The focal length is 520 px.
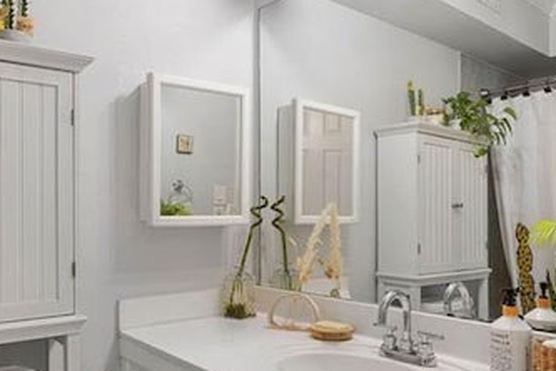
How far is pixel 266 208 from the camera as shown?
2080 millimetres

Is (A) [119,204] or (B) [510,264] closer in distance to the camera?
(B) [510,264]

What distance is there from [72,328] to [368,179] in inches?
40.2

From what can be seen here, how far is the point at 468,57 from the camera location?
1515 mm

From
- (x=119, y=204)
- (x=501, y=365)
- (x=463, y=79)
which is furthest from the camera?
(x=119, y=204)

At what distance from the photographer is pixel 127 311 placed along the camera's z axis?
174 centimetres

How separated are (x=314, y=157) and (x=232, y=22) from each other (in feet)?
2.14

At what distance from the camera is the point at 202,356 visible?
1380mm

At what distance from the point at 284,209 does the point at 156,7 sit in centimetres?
90

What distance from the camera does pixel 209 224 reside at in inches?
73.1

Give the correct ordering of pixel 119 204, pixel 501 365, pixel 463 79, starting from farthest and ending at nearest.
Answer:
1. pixel 119 204
2. pixel 463 79
3. pixel 501 365

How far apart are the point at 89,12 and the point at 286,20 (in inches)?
29.0

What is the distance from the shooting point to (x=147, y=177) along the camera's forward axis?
1.76 meters

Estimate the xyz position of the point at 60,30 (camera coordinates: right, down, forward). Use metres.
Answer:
(-0.71, -0.50, 1.68)

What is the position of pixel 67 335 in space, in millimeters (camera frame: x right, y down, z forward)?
(-617, 437, 1451)

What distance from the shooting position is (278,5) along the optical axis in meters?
2.10

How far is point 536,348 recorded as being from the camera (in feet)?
3.83

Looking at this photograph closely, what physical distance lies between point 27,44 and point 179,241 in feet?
2.77

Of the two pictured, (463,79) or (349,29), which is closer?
(463,79)

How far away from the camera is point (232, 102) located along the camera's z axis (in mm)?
1973

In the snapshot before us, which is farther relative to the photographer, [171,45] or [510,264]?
[171,45]

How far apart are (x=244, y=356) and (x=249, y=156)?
84 cm

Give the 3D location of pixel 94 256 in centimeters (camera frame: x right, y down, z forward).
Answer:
(-62, 24, 169)
